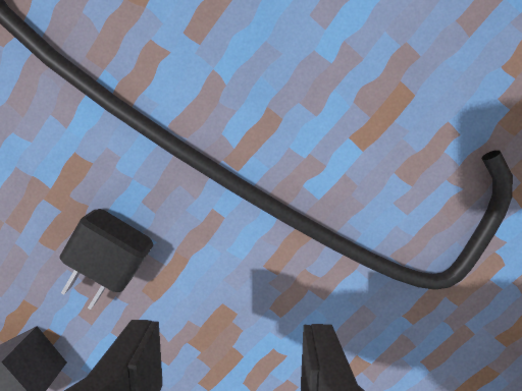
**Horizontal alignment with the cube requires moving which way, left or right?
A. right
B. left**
B.

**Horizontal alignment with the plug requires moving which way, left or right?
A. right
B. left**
B.

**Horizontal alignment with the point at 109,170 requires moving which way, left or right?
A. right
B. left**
B.

